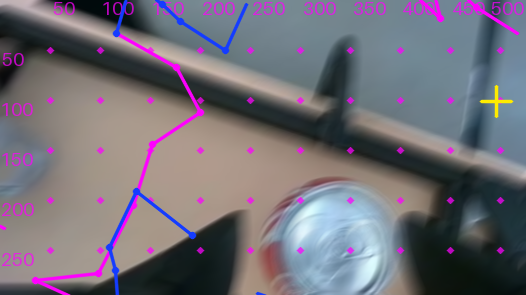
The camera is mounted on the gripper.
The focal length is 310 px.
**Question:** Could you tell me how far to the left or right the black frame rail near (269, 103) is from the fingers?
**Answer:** My estimate is 1.3 in to the left.

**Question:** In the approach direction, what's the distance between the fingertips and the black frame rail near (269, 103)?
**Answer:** That'd be 6.8 in.

